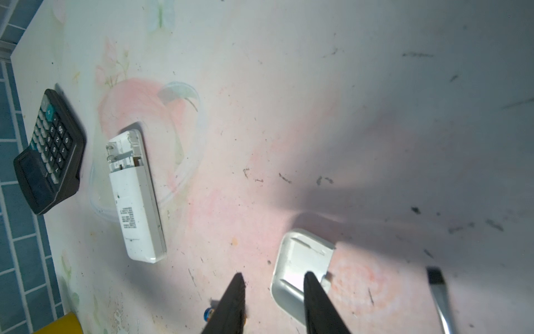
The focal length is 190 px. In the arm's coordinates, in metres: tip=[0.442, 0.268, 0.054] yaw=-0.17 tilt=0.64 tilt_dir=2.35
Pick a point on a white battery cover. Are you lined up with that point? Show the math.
White battery cover: pixel (300, 260)
Where the gripper would land if lowered vertically: (296, 251)
Gap right in the picture ≈ 0.002 m
Gap up in the picture ≈ -0.006 m
Picture right, in the arm's axes = (cos(yaw), sin(yaw)) = (cos(-0.17), sin(-0.17)) = (0.986, -0.169)
Picture up, in the arm's axes = (-sin(yaw), cos(yaw)) = (0.169, 0.986)
Move = gap right × picture right + gap up × picture up = 0.002 × (0.986, -0.169) + (-0.006) × (0.169, 0.986) = (0.001, -0.006) m
Target = tip + move = (0.442, 0.268) + (0.001, -0.006) = (0.443, 0.262) m
Length of the move = √(0.001² + (-0.006)²) = 0.006 m
Lined up (within 0.02 m)? 0.006 < 0.02, so yes
